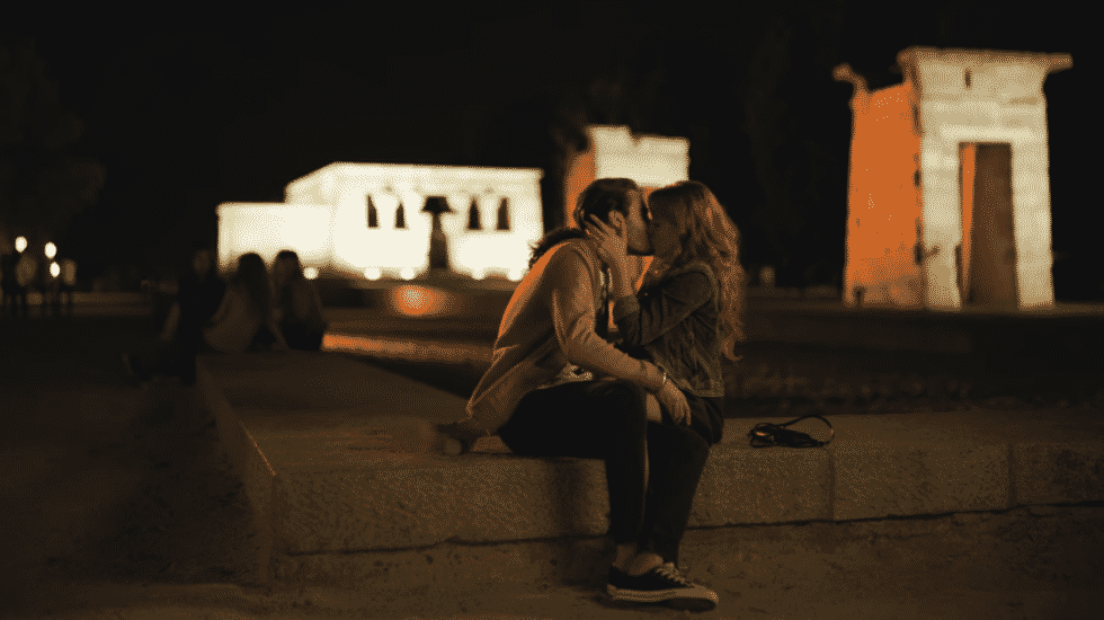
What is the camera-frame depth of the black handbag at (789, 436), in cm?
427.0
